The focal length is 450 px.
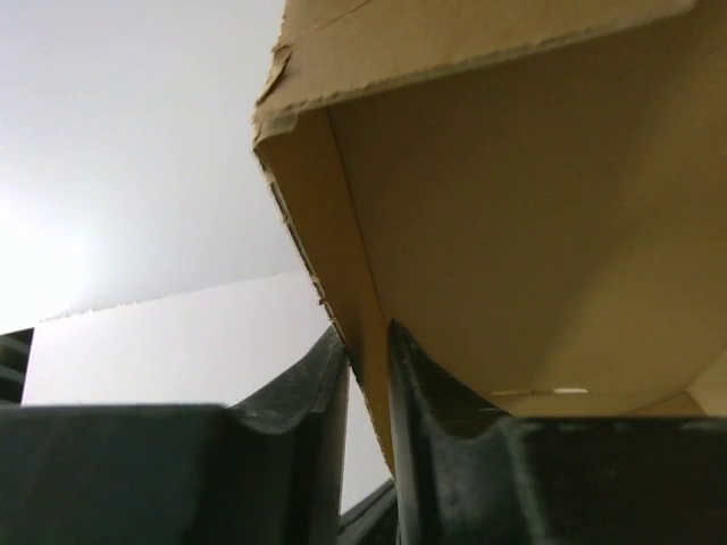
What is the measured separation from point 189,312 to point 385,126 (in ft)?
2.861

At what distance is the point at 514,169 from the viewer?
144mm

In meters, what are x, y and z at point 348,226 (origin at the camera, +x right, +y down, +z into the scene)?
(-0.008, -0.017, 0.142)

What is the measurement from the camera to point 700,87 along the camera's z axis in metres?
0.124

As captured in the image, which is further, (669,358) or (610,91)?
(669,358)

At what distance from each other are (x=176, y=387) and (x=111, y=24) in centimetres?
61.3

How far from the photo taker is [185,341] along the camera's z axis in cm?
87.9

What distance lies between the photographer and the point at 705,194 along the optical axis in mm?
156

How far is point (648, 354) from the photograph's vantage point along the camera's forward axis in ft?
0.775

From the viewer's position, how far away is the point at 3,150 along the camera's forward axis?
0.560 metres

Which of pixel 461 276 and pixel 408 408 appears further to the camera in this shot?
pixel 461 276

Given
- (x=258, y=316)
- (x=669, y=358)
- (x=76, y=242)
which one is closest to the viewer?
(x=669, y=358)

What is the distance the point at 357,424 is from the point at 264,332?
25.8cm

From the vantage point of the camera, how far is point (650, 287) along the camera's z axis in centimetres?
19.4

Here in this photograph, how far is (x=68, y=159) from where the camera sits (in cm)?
59.0

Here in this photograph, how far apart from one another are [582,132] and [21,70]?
592 millimetres

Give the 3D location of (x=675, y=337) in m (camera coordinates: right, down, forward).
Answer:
(0.153, 0.029, 0.224)
